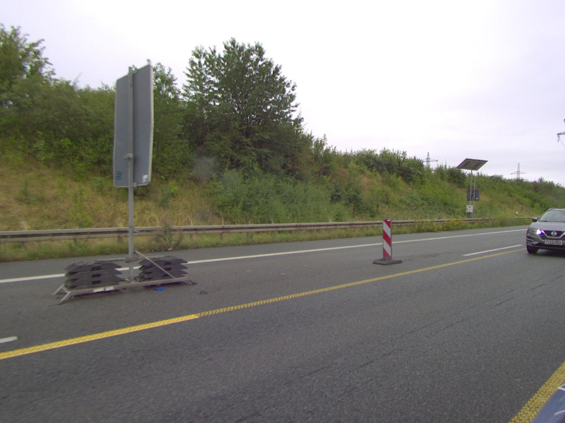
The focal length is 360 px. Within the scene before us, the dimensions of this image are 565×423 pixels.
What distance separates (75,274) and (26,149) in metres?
14.1

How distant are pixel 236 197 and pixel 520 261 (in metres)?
13.8

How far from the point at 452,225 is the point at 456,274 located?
19147mm

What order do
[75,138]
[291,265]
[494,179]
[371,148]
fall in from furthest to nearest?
[494,179] > [371,148] > [75,138] > [291,265]

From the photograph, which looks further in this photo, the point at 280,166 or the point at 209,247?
the point at 280,166

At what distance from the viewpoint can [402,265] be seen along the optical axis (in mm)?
9647

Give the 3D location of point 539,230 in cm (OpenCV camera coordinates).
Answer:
(866, 61, 1235)

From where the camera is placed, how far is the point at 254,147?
23.4m

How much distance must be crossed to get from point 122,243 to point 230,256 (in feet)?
12.3

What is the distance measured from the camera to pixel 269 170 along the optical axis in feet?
80.1

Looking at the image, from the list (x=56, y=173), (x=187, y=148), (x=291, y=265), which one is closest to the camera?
(x=291, y=265)

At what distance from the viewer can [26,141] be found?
16507 mm

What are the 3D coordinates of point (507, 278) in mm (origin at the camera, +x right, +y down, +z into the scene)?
(4783, 1382, 7806)

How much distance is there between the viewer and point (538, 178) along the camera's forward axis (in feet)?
261

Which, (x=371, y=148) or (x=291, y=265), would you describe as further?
(x=371, y=148)

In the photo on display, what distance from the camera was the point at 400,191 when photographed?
35904 millimetres

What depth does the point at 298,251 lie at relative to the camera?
39.5 feet

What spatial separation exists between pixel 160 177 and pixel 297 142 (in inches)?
434

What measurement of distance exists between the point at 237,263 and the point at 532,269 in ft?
24.2

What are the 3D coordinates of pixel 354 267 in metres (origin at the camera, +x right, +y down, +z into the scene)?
(1.75, 1.33, 8.92)

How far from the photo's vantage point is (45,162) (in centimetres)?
1710

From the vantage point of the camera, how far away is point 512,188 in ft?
208

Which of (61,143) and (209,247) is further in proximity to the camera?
(61,143)
